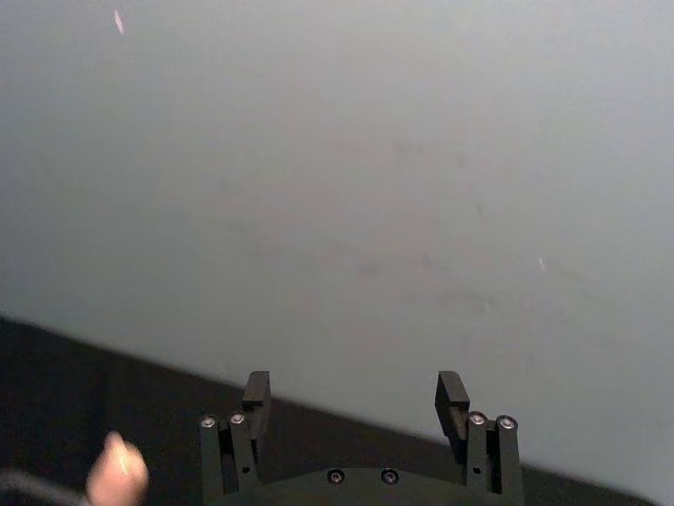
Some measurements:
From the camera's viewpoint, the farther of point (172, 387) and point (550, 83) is point (172, 387).
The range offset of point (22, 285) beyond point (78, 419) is 13.0 cm.
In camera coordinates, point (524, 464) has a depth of 41.6 cm.
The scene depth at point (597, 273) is 36.7 cm.
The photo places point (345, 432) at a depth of 41.6 cm.
